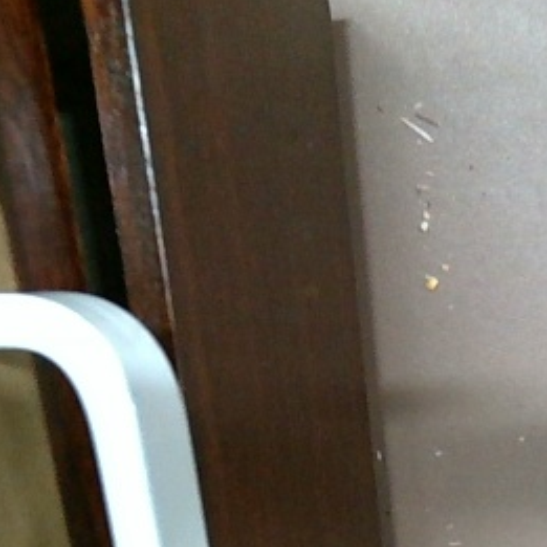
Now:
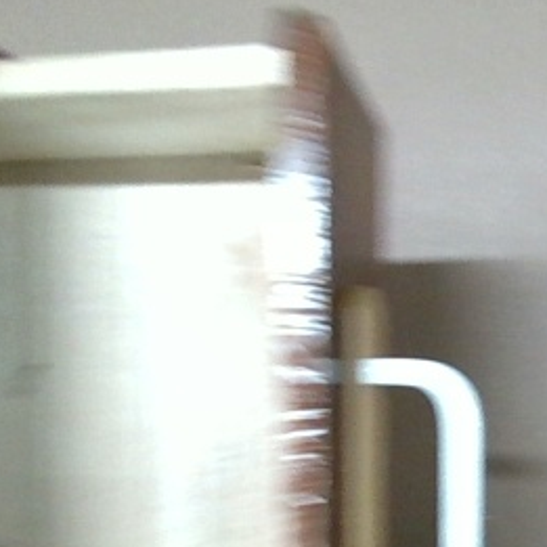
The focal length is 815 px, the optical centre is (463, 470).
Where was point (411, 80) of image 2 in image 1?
out of view
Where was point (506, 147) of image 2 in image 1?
out of view
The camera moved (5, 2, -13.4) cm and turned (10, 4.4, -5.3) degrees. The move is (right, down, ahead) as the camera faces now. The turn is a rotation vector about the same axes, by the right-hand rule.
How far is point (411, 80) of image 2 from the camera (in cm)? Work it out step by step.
Match in image 1: out of view, so can't triangulate
Estimated depth ≈ 37.4 cm
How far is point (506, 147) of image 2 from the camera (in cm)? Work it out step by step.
Match in image 1: out of view, so can't triangulate
Estimated depth ≈ 36.9 cm
